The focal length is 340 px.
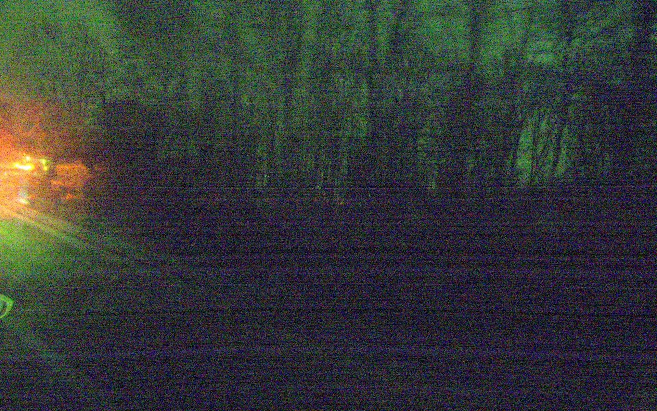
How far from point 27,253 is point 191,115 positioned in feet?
46.9

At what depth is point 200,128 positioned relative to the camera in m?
14.5

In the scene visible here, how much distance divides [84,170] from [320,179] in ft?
38.1

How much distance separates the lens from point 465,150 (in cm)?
860

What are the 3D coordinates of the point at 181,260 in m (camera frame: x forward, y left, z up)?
(8.99, 3.94, -1.17)

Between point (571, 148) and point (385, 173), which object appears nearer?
point (571, 148)

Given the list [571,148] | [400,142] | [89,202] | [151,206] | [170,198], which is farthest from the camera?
[170,198]

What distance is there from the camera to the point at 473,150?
873 cm

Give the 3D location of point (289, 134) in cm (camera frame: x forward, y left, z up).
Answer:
(1193, 144, 273)

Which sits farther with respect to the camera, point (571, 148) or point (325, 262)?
point (325, 262)

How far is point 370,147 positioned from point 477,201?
17649mm

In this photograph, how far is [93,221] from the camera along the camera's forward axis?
39.1ft

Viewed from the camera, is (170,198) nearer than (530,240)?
No

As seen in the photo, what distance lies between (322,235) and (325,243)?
0.32 metres

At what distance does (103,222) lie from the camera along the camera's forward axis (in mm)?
12090

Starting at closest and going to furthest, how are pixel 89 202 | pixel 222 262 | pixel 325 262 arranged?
pixel 325 262 → pixel 222 262 → pixel 89 202

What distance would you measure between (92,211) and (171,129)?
17.6 ft

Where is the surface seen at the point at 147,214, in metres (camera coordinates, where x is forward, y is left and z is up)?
(14.43, 7.80, 0.01)

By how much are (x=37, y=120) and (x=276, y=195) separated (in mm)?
38282

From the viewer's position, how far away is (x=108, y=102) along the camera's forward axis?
92.4 ft

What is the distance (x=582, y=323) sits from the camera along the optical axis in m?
7.48

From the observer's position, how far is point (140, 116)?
16.6 metres

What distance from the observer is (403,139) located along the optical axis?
6649mm
